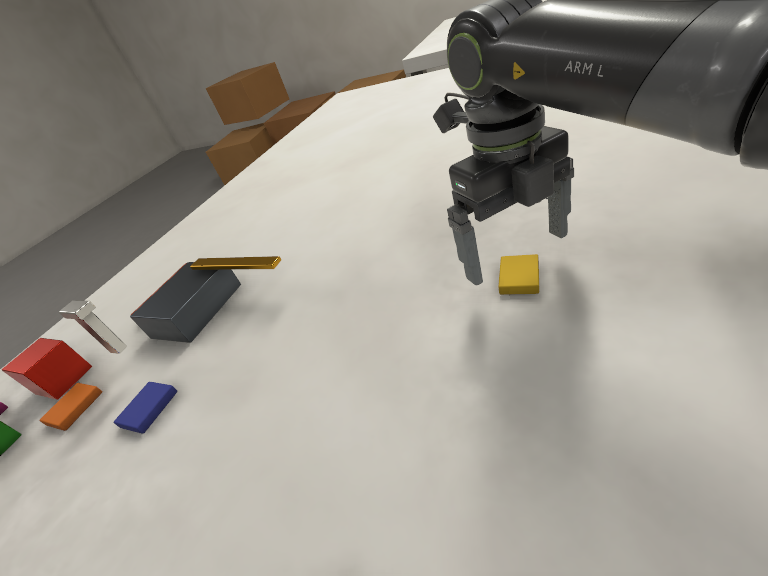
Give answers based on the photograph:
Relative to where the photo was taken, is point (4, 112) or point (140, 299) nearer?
point (140, 299)

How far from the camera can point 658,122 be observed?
22.3 cm

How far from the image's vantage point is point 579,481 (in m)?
0.295

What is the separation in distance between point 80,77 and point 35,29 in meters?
0.479

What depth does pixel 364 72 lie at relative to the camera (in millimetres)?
3817

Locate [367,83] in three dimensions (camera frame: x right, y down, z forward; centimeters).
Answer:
(-13.7, -170.3, 325.3)

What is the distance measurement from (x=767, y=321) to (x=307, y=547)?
0.444 m

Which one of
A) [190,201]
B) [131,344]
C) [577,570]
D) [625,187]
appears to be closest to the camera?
[577,570]

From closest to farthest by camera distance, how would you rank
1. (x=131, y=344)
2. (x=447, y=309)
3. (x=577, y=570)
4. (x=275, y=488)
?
(x=577, y=570), (x=275, y=488), (x=447, y=309), (x=131, y=344)

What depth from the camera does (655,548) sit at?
0.254m

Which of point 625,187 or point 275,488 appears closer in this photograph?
point 275,488

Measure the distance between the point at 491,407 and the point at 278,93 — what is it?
385.1 centimetres

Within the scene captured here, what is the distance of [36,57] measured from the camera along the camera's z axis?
3818 millimetres

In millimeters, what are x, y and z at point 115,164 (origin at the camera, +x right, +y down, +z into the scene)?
(-3094, -1423, 4501)

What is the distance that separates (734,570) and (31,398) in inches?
31.52

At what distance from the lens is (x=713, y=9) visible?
195 millimetres

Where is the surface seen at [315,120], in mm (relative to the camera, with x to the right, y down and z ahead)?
(-240, -586, 1367)

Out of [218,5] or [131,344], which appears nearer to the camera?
[131,344]

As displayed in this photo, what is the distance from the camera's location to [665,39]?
205mm

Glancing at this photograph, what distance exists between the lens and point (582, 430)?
12.70 inches

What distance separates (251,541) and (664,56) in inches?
17.34

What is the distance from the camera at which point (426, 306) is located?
48.8 centimetres

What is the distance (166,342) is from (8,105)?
474.1 centimetres
